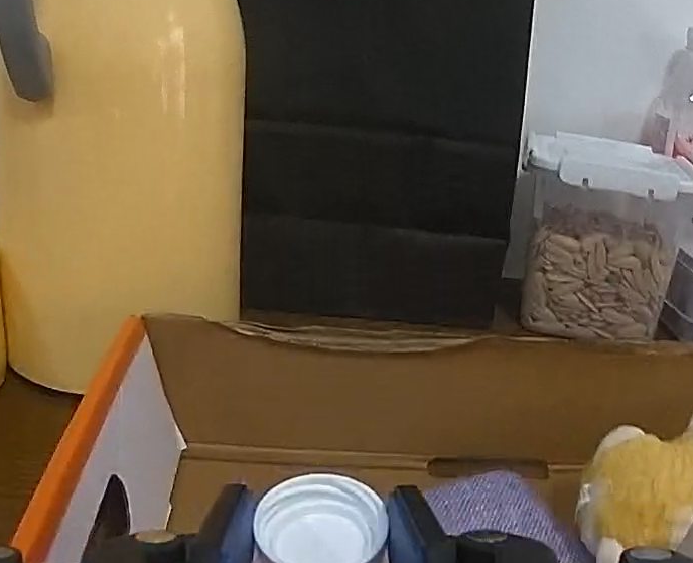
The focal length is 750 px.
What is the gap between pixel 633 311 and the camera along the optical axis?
488mm

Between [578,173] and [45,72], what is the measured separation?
316 mm

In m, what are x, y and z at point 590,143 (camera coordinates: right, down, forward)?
(0.178, -0.102, 0.525)

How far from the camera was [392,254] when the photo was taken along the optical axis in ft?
1.644

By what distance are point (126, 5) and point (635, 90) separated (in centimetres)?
42.0

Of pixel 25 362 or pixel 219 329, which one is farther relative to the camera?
pixel 25 362

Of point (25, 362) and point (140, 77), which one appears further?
point (25, 362)

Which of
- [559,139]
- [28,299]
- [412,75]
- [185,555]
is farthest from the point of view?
[559,139]

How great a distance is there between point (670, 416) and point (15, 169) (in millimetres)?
345

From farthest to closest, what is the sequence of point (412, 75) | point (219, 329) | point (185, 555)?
point (412, 75), point (219, 329), point (185, 555)

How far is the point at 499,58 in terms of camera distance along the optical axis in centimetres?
45.3

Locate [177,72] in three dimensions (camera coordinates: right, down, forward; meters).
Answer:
(-0.080, -0.101, 0.346)

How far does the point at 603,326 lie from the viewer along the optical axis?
0.496 m

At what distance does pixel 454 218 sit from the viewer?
491mm

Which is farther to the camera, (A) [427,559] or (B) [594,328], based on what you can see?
(B) [594,328]

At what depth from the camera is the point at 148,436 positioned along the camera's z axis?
28.7 cm

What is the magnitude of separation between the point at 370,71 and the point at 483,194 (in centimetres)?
10.9

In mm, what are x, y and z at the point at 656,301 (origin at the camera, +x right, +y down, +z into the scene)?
(212, 12, 485)

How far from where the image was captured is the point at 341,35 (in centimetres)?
46.2

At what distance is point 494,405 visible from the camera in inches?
13.42

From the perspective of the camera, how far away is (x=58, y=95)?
32.5 cm

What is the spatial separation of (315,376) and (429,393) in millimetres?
53

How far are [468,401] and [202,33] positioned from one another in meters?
0.217
